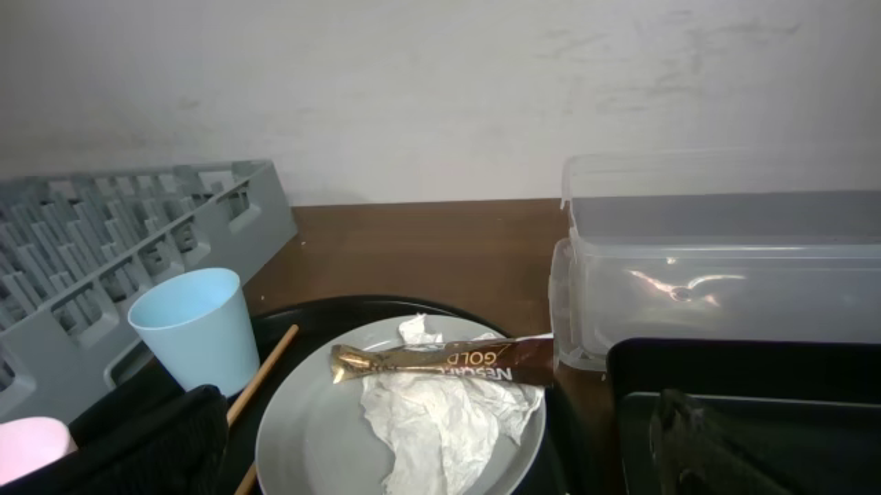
Q: Suppose the image were accidentally flipped left-to-right. On which side of centre would the blue cup then be, left or right?
A: right
Q: Taking max over x of the image's centre point and the blue cup, which would be picked, the object or the centre?
A: the centre
